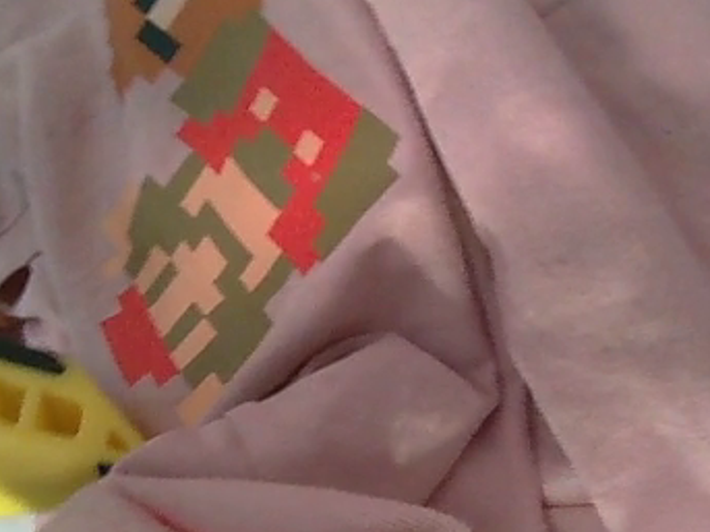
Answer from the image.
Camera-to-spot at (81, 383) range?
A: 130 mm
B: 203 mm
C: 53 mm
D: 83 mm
B: 203 mm
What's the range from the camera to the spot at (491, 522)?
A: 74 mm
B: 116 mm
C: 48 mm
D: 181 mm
D: 181 mm
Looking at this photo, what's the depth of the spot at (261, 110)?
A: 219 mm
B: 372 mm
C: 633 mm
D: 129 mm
A: 219 mm
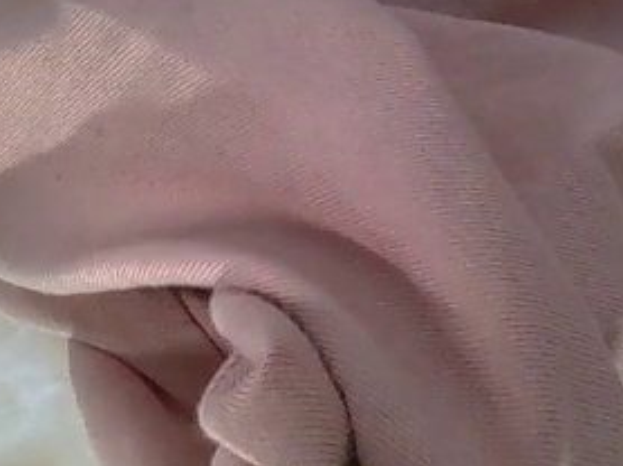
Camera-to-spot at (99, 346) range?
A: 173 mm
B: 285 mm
A: 173 mm
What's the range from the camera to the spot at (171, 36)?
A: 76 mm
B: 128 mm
B: 128 mm
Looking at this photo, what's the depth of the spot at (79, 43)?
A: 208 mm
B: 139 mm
B: 139 mm
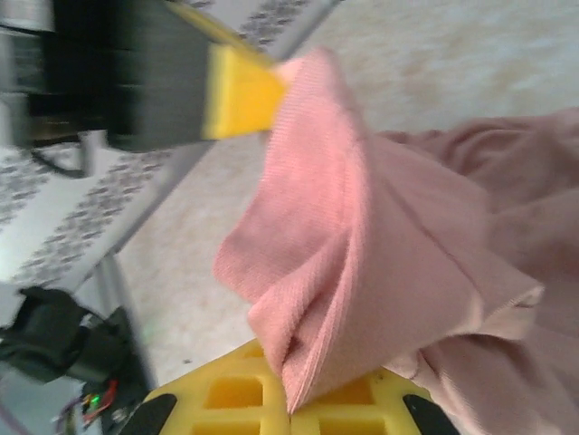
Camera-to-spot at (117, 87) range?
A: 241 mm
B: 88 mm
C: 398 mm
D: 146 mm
D: 146 mm
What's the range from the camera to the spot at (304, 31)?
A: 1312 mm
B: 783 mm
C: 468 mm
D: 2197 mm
B: 783 mm
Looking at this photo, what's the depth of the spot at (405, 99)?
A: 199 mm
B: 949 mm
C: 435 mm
C: 435 mm
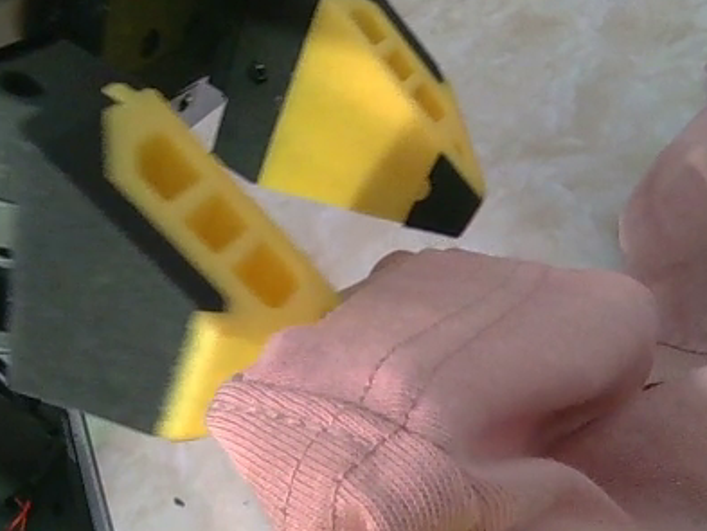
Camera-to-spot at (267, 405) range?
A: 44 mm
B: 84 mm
B: 84 mm
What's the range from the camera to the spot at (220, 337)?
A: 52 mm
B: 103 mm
B: 103 mm
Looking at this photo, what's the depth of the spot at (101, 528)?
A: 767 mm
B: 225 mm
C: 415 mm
C: 415 mm
